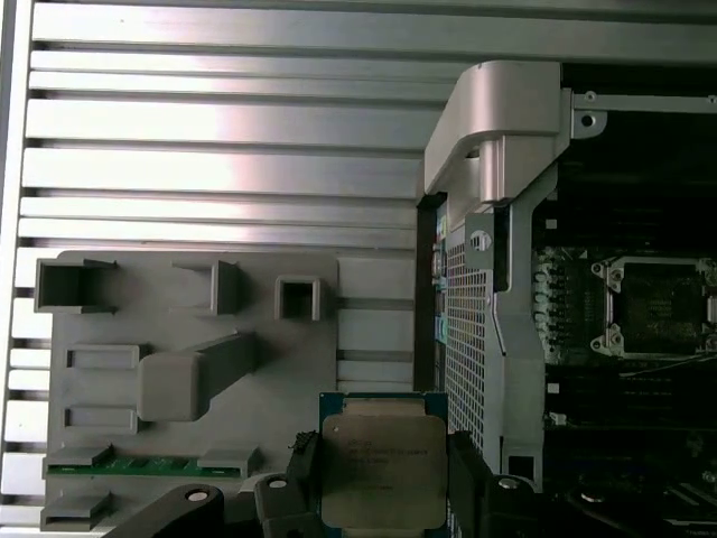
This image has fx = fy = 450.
The cpu near [383, 472] has a depth from the camera of fifteen centimetres.
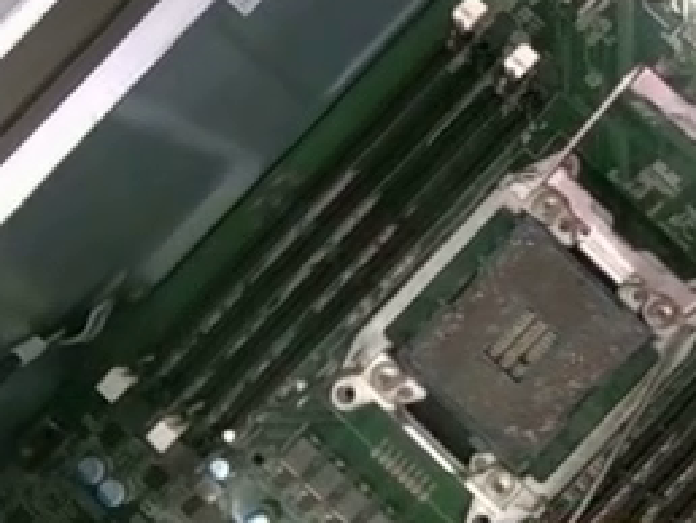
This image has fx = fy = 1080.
The spot at pixel [513, 260] has a depth from the camera of thirty-two centimetres.
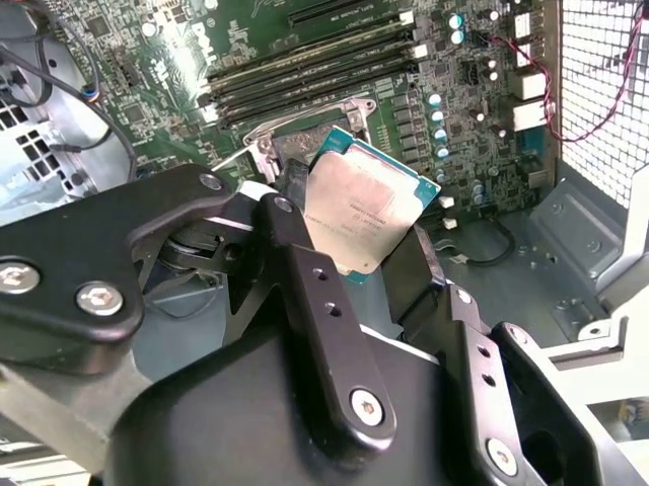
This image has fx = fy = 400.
The cpu near [365, 206] has a depth from the camera of fourteen centimetres.
